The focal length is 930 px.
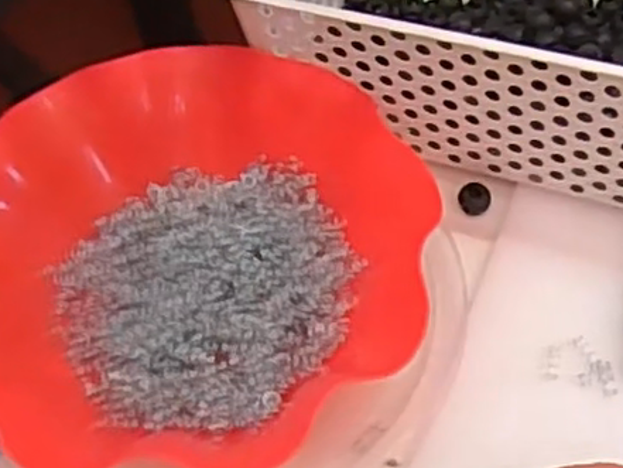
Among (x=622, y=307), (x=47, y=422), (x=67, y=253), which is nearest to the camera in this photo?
(x=47, y=422)

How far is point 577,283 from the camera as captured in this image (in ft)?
1.47

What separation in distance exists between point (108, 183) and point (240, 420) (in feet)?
0.51

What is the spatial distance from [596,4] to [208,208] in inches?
10.77

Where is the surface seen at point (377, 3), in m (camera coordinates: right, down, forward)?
(0.042, -0.145, 0.580)

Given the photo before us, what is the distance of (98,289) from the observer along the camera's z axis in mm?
473

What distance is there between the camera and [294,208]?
476 millimetres

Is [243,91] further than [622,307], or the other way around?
[243,91]

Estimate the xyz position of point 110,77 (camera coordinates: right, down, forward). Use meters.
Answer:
(-0.101, -0.081, 0.490)

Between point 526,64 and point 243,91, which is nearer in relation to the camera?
point 526,64

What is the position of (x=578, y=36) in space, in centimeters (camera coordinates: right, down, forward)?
(15.3, -11.3, 51.8)

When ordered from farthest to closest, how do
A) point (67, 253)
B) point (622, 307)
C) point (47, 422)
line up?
point (67, 253)
point (622, 307)
point (47, 422)

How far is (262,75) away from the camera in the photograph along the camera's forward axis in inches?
19.10

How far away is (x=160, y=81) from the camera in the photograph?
1.634 ft

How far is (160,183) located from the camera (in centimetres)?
50.4

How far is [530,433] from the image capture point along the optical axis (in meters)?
0.41

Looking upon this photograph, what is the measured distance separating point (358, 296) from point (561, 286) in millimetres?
101

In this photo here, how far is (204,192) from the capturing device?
489 mm

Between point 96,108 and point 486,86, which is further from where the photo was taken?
point 96,108

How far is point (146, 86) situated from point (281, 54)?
7.5cm

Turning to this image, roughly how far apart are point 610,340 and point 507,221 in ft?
0.28

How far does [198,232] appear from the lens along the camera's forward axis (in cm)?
47.2

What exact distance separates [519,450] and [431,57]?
18.6 centimetres
